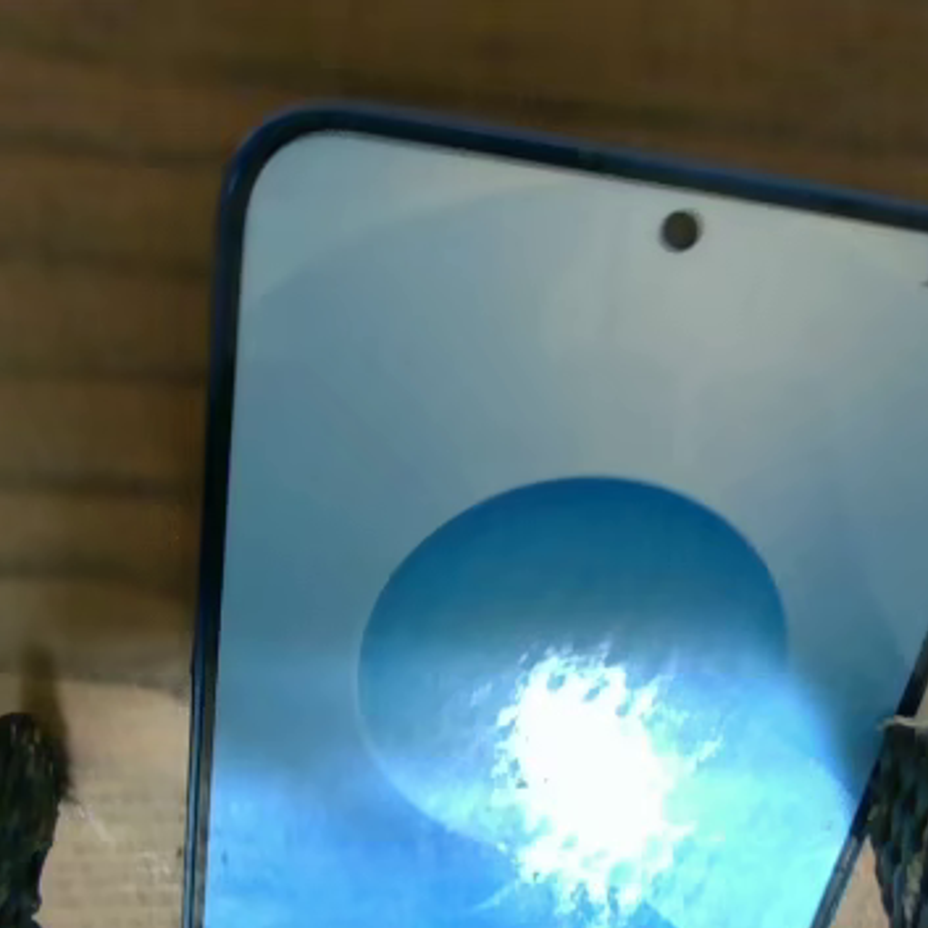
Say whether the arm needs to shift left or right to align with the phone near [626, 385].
right
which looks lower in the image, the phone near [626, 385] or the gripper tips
the gripper tips
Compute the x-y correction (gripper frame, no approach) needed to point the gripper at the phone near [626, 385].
1.5 centimeters right, 4.3 centimeters up
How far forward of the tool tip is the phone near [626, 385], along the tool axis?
0.9 centimeters
